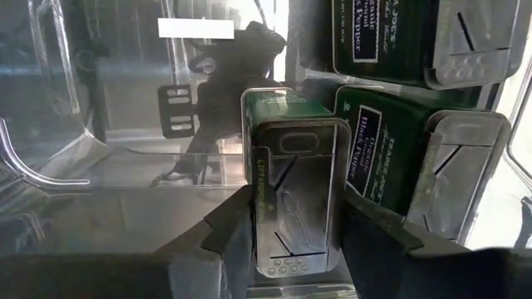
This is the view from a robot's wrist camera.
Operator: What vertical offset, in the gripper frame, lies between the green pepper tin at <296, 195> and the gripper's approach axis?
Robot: Up by 1.3 cm.
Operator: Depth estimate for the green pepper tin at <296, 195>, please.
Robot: 8.4 cm.
